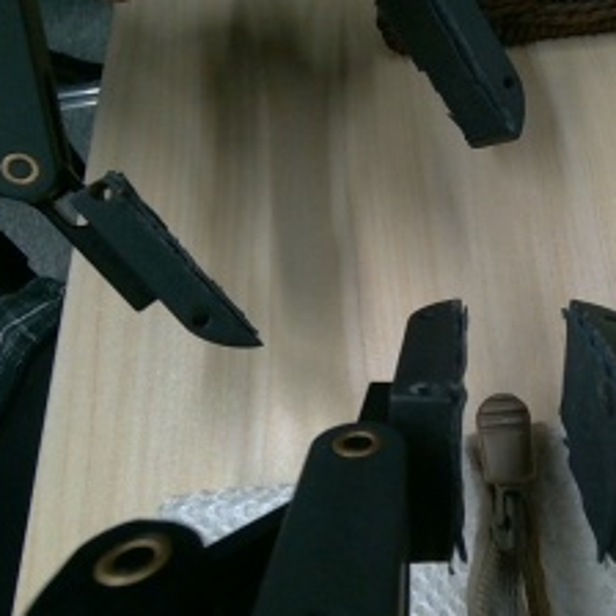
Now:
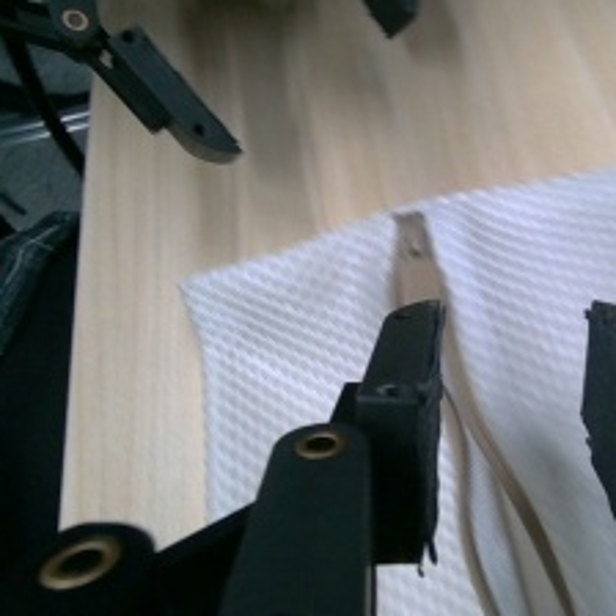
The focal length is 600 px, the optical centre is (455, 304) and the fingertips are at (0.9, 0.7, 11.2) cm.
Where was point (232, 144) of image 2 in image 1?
[248, 335]
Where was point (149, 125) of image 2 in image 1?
[133, 303]
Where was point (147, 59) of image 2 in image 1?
[127, 223]
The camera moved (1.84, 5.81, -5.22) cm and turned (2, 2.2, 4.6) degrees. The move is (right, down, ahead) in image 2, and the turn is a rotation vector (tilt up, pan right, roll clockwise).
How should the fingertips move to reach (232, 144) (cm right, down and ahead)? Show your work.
Same point in image 1: (248, 335)
Lens distortion: small
With the camera's turn undone = (248, 335) rotated by (-2, -2.2, -4.6) degrees = (225, 374)
Parallax in y = 374 - 144 = 230 px
Pixels from centre = 374 - 304 = 70 px
Depth = (focal length * move down - pixels from centre * move ahead) / parallax = (600 * 5.81 - 70 * (-5.22)) / 230 = (3486 - (-365.4)) / 230 = 3851.4 / 230 = 16.7 cm
Right of the camera = (x - centre x) * depth / focal length = (232 - 455) * 16.7 / 600 = -6.2 cm
Down from the camera = (y - centre y) * depth / focal length = (144 - 304) * 16.7 / 600 = -4.5 cm
Offset = (right, down, depth) - fingertips = (-6.2, -4.5, 16.7) - (0.9, 0.7, 11.2) = (-7.1, -5.2, 5.5) cm
If I closed now, would that point be between the fingertips? no
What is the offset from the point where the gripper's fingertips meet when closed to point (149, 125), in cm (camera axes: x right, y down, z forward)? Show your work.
Same point in image 1: (133, 303)
Lens distortion: small
With the camera's turn undone = (133, 303) rotated by (-2, -2.2, -4.6) degrees = (104, 352)
Parallax in y = 352 - 125 = 227 px
Pixels from centre = 352 - 304 = 48 px
Depth = (focal length * move down - pixels from centre * move ahead) / parallax = (600 * 5.81 - 48 * (-5.22)) / 227 = (3486 - (-250.56)) / 227 = 3736.56 / 227 = 16.5 cm
Right of the camera = (x - centre x) * depth / focal length = (149 - 455) * 16.5 / 600 = -8.4 cm
Down from the camera = (y - centre y) * depth / focal length = (125 - 304) * 16.5 / 600 = -4.9 cm
Offset = (right, down, depth) - fingertips = (-8.4, -4.9, 16.5) - (0.9, 0.7, 11.2) = (-9.3, -5.6, 5.3) cm
If I closed now, would that point be between the fingertips? no
